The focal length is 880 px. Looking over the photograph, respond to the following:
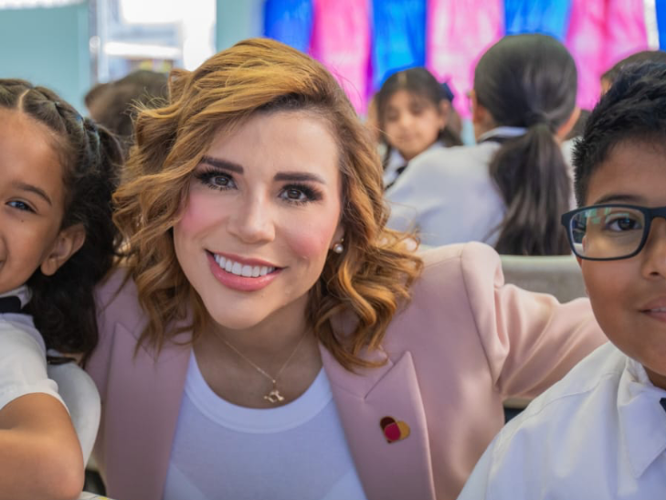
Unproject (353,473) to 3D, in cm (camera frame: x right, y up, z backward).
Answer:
(3, -35, -139)

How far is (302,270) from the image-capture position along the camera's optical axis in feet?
4.08

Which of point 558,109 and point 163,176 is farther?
point 558,109

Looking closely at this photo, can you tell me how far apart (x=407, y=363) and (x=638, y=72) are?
0.53m

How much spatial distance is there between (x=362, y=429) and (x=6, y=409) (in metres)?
0.54

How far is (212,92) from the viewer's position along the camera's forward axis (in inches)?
49.3

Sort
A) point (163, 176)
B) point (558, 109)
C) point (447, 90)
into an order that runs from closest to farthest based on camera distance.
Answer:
point (163, 176), point (558, 109), point (447, 90)

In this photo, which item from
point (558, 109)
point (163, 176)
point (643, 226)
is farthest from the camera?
point (558, 109)

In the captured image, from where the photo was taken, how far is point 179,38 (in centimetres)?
944

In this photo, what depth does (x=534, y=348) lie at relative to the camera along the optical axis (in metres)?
1.35

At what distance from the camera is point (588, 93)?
24.2 ft

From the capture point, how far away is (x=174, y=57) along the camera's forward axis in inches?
375

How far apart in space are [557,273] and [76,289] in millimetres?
818

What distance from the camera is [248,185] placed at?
1222 millimetres

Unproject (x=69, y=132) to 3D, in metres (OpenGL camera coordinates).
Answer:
(-0.41, 0.19, -1.36)

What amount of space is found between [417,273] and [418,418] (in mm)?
221

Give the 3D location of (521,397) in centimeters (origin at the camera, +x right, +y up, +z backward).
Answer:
(32, -26, -155)

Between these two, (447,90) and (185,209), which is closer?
(185,209)

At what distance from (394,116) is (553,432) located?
3011 mm

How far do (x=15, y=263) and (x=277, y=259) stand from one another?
401 mm

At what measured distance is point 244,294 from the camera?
3.97ft

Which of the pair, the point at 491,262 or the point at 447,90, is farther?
the point at 447,90

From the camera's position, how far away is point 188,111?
1.27 meters
